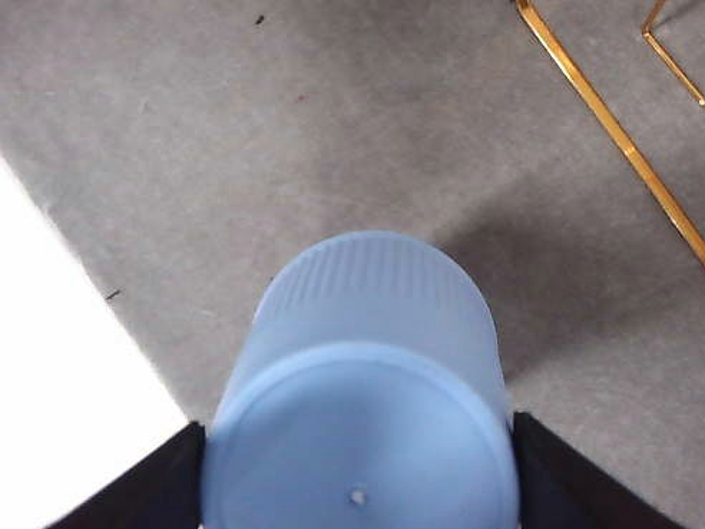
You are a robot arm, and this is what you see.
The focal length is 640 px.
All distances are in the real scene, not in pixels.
the spot at pixel (573, 287) / the spot at pixel (341, 437) distance: 22.8 centimetres.
distance from the spot at pixel (303, 402) to the spot at pixel (629, 49): 26.6 centimetres.
direct distance the spot at pixel (303, 141)–the spot at pixel (502, 188): 10.1 centimetres.
the spot at pixel (99, 5) depth estimate: 33.4 centimetres.
the spot at pixel (341, 437) depth value: 11.2 centimetres.
the spot at pixel (303, 402) depth: 11.1 centimetres.
the spot at pixel (629, 49) camera distance: 30.3 centimetres.
